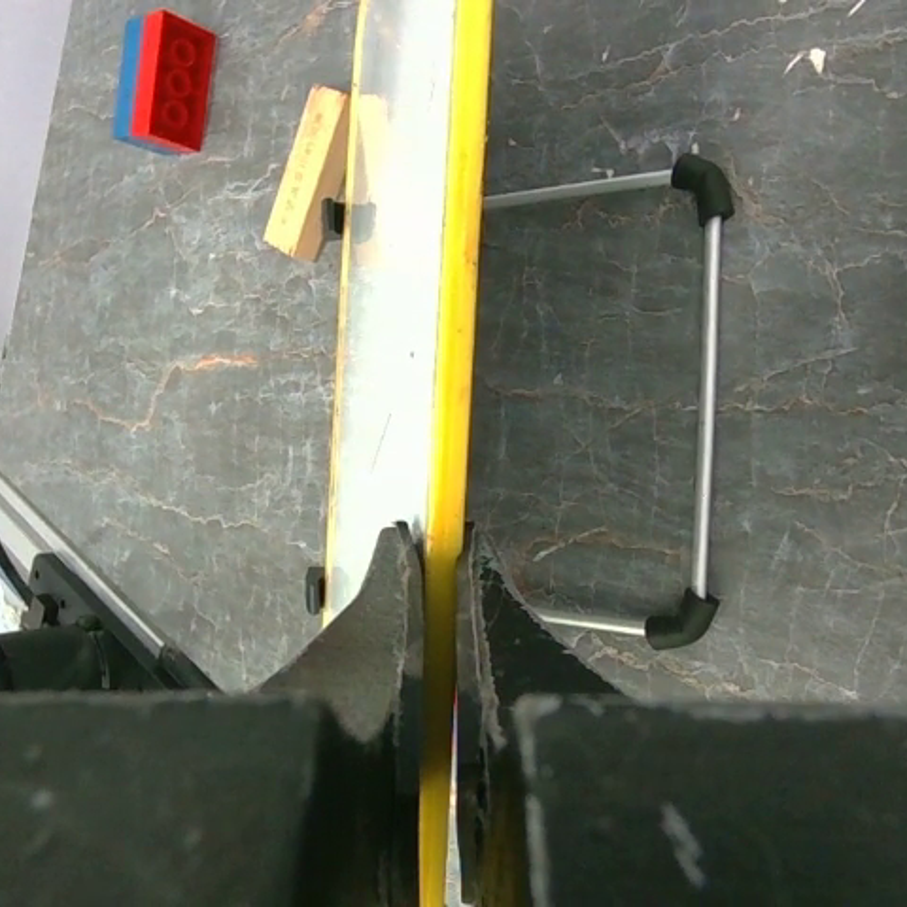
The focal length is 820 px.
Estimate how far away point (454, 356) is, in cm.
12.0
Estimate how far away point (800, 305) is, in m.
0.245
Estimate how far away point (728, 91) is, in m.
0.260
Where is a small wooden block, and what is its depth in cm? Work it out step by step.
Position in the image: (314, 169)
Endpoints: (289, 253), (340, 93)
Apparent size = √((340 − 289)² + (253 − 93)²) = 168 px
True size ≈ 7.3 cm
Distance from the camera = focal length × true size ÷ apparent size = 820 × 7.3 ÷ 168 = 35.6 cm
